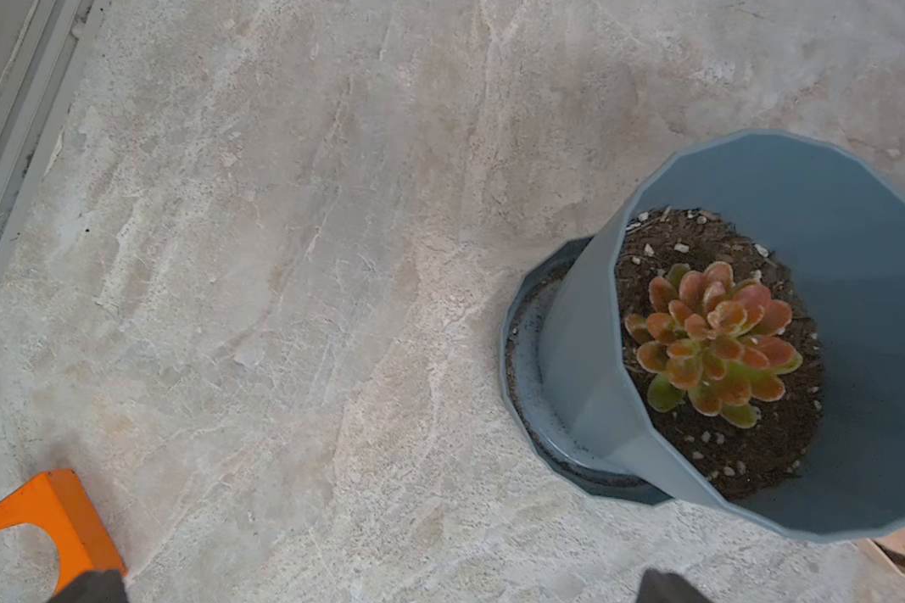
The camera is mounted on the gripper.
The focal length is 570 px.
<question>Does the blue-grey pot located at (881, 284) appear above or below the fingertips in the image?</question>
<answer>above</answer>
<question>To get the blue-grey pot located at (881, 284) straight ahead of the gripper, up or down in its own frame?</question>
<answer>down</answer>
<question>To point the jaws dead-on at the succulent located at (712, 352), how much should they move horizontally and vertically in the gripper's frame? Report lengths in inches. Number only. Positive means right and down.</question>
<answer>+5.3, +1.7</answer>
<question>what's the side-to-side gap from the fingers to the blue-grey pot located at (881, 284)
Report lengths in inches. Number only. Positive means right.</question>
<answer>+8.2</answer>
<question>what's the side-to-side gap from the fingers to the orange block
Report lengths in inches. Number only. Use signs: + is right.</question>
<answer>-5.9</answer>
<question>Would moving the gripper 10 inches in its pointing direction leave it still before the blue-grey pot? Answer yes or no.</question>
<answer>no</answer>
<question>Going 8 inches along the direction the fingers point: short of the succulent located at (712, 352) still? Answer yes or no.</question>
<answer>no</answer>
